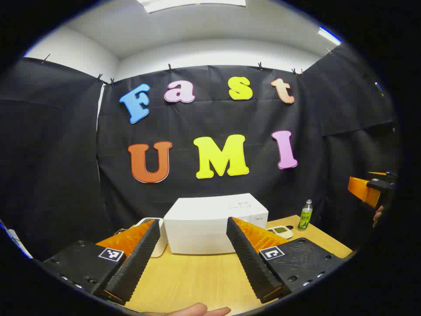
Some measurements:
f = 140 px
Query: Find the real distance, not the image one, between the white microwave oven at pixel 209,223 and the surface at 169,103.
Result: ~33.7 inches
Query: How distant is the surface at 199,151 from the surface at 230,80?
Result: ~25.5 inches
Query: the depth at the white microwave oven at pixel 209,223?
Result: ~17.3 inches
